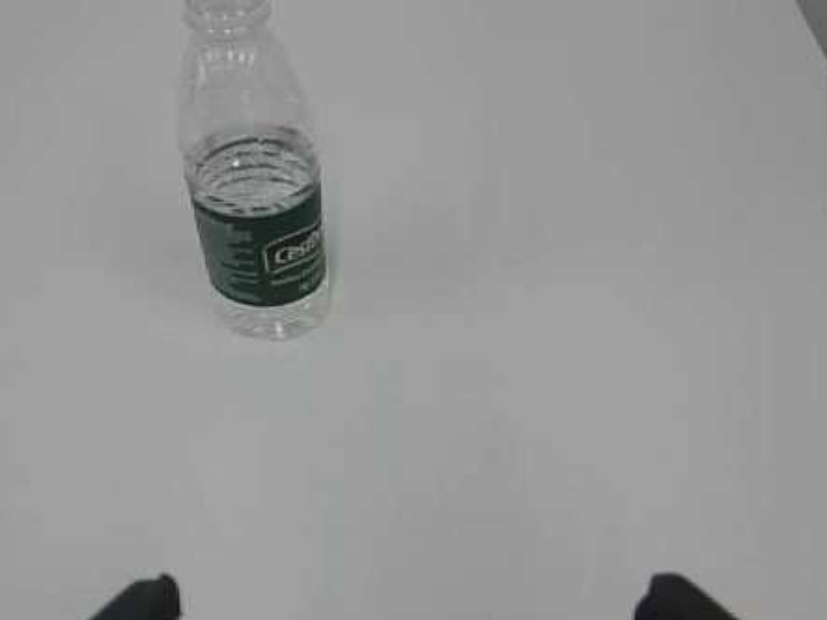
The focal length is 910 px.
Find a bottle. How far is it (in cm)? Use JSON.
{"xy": [258, 176], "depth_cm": 38.6}
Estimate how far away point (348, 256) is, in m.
0.498
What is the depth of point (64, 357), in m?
0.452
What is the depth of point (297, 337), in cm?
46.1
